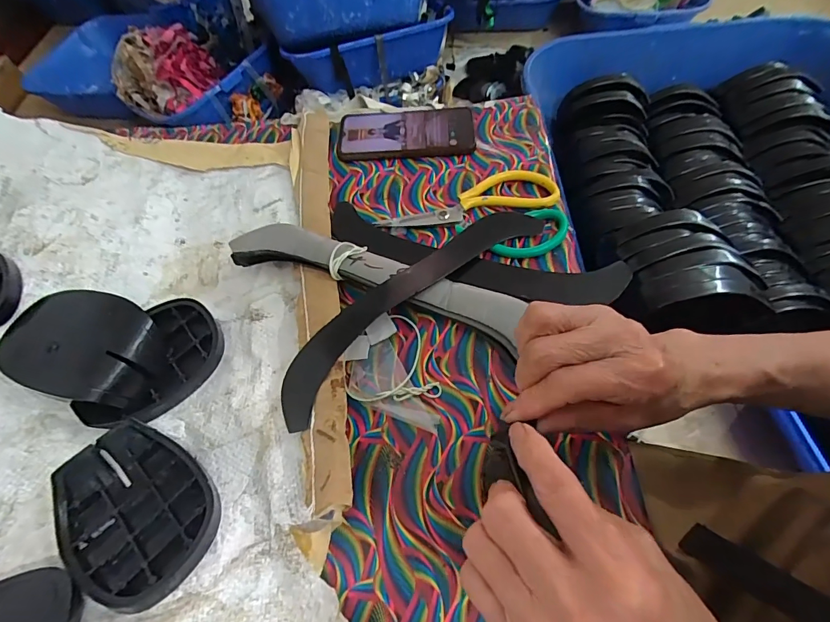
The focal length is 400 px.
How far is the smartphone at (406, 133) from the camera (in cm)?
48.0
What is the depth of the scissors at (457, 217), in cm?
40.7
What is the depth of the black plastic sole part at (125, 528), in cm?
28.4
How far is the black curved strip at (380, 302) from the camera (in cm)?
36.6
